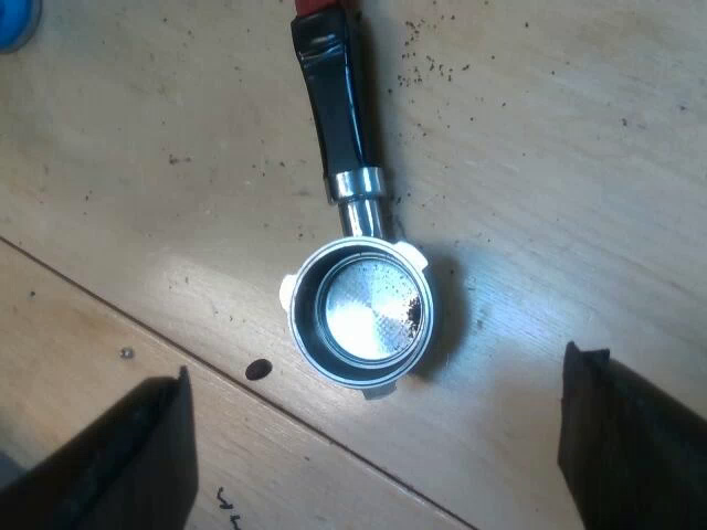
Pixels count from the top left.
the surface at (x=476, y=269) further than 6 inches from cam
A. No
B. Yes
B
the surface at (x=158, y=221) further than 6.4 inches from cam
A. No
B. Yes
B
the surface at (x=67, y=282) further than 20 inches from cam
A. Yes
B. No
B
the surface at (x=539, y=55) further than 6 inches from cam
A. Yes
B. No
A
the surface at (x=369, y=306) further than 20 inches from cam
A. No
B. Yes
A
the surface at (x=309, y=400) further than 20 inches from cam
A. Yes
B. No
B
